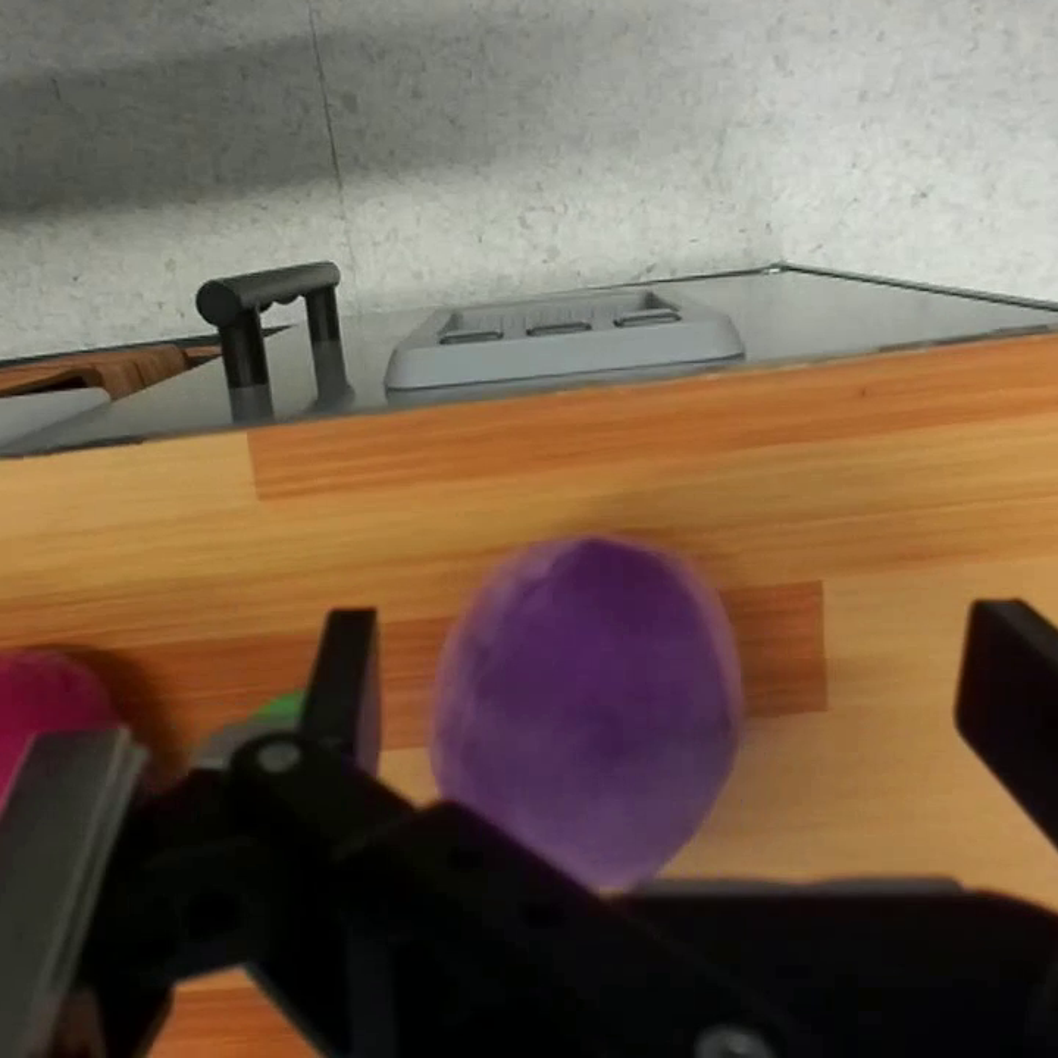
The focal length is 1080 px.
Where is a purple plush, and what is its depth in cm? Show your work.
Location: (589, 678)
Edge pixels: (464, 615), (725, 780)
Size in the image = √((725 - 464)² + (780 - 615)²) = 309 px
True size ≈ 6.2 cm
Distance from the camera = focal length · true size / size in the image = 1080 · 6.2 / 309 = 21.7 cm
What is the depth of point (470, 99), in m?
0.758
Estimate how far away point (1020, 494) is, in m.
0.229
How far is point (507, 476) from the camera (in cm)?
23.2
